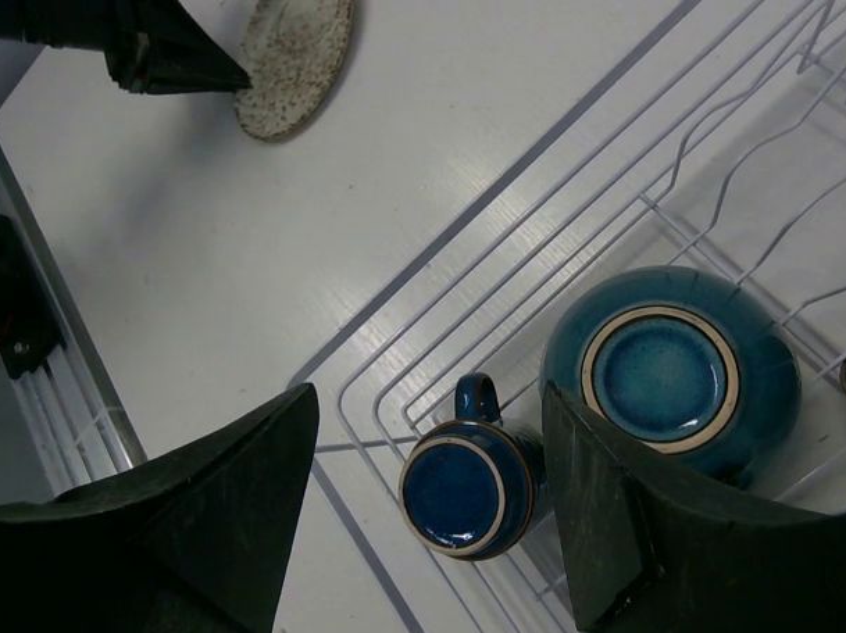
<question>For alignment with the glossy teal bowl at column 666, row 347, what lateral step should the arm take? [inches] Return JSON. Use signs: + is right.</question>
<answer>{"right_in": 3.7}</answer>
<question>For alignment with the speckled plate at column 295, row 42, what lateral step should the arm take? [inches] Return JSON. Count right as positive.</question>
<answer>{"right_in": -5.2}</answer>
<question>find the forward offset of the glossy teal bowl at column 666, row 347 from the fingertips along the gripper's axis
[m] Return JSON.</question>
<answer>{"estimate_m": 0.056}</answer>
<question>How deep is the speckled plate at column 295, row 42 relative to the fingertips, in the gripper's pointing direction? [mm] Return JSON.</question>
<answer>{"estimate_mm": 415}</answer>
